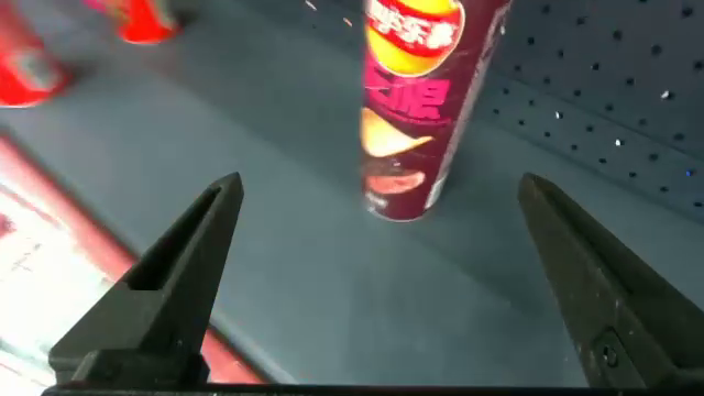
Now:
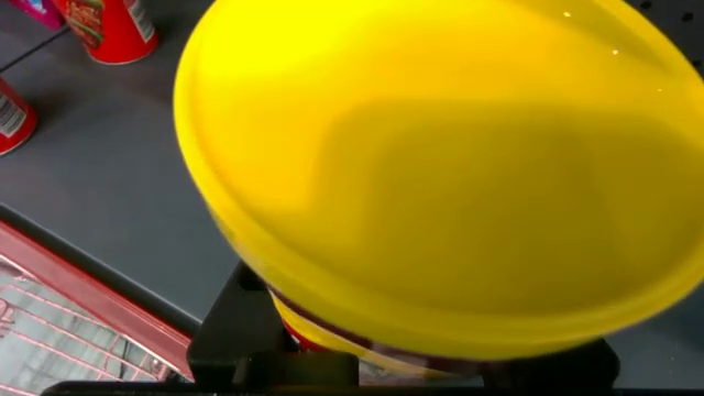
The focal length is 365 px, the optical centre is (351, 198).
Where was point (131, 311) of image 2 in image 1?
[95, 234]
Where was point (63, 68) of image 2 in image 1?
[97, 43]
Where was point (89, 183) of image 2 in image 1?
[91, 132]
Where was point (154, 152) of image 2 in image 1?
[148, 115]
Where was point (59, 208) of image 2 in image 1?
[63, 149]
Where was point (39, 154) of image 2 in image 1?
[59, 106]
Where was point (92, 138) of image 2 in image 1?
[103, 98]
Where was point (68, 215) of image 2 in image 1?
[68, 154]
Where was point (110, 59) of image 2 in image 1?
[134, 39]
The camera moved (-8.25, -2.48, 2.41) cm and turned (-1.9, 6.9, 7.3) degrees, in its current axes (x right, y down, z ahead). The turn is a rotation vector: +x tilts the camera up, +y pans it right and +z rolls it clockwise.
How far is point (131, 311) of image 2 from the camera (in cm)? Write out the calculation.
Same point in image 1: (95, 234)
Lens distortion: small
Without the rotation = (95, 234) rotated by (1.9, -6.9, -7.3) degrees = (31, 263)
Parallax in x = 31 − 131 = -100 px
Pixels from centre = 31 − 351 = -320 px
Depth = (focal length × move right − pixels from centre × move ahead) ÷ parallax = (365 × (-8.25) − (-320) × 2.41) ÷ (-100) = (-3011.25 − (-771.2)) ÷ (-100) = -2240.05 ÷ (-100) = 22.4 cm
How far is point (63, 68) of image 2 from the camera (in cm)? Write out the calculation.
Same point in image 1: (97, 43)
Lens distortion: small
Without the rotation = (97, 43) rotated by (1.9, -6.9, -7.3) degrees = (-1, 52)
Parallax in x = -1 − 63 = -64 px
Pixels from centre = -1 − 351 = -352 px
Depth = (focal length × move right − pixels from centre × move ahead) ÷ parallax = (365 × (-8.25) − (-352) × 2.41) ÷ (-64) = (-3011.25 − (-848.32)) ÷ (-64) = -2162.93 ÷ (-64) = 33.8 cm
